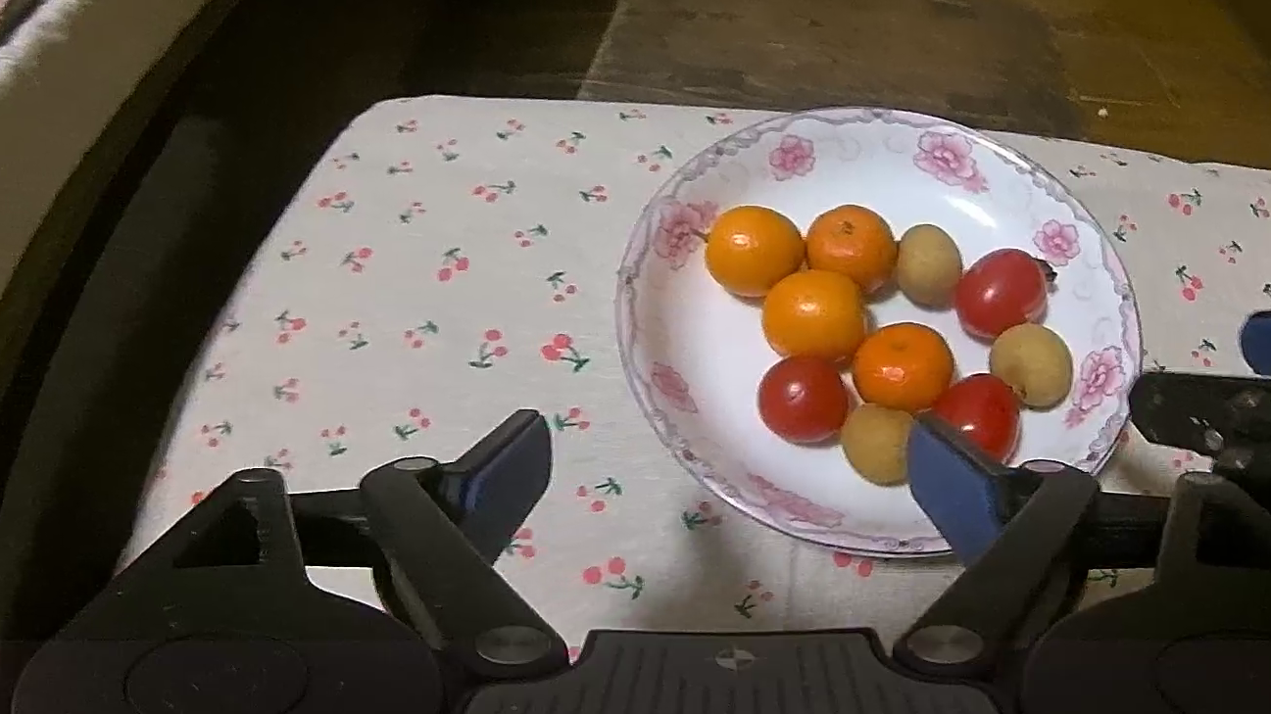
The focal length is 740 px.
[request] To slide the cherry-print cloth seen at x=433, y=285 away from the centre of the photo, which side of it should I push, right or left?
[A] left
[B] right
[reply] [B] right
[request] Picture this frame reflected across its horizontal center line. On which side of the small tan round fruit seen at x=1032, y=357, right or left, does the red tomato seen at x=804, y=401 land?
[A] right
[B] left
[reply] [B] left
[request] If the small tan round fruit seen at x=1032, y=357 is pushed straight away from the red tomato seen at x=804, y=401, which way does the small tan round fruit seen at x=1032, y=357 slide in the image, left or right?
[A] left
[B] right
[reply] [B] right
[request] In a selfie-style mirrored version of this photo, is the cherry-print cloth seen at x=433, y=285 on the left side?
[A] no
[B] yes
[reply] [A] no
